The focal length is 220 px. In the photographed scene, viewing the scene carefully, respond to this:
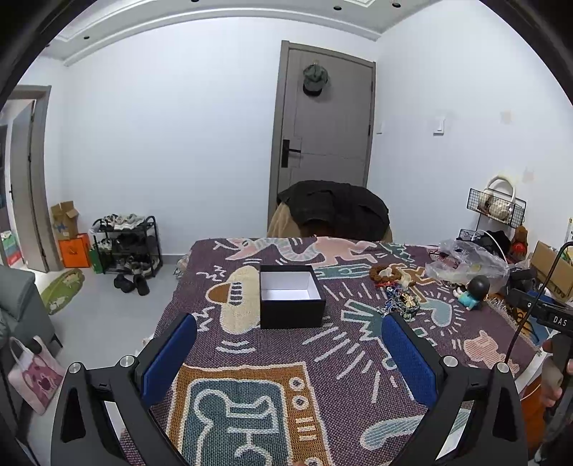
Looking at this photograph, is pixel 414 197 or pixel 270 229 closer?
pixel 270 229

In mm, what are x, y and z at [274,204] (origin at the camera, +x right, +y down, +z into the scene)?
(-122, -378, 1847)

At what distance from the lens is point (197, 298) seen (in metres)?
0.395

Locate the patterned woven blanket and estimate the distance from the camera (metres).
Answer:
[351, 380], 0.259 metres

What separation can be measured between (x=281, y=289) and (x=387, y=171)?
1545 mm

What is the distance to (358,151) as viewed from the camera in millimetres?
1769

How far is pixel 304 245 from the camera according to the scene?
64.7cm

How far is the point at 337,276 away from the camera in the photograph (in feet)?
1.711

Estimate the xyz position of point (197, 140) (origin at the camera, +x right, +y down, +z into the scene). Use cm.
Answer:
(-72.8, -87.2, 151.1)

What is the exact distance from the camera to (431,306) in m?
0.415

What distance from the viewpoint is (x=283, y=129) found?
1593 millimetres

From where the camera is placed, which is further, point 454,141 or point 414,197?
point 414,197

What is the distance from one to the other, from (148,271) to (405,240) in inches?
80.50

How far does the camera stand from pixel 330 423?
0.199 m

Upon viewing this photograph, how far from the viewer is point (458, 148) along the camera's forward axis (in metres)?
0.836

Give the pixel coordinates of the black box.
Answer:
(292, 296)

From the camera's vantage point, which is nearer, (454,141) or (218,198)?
(454,141)

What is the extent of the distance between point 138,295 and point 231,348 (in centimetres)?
158.2

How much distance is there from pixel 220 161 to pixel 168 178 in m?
0.466
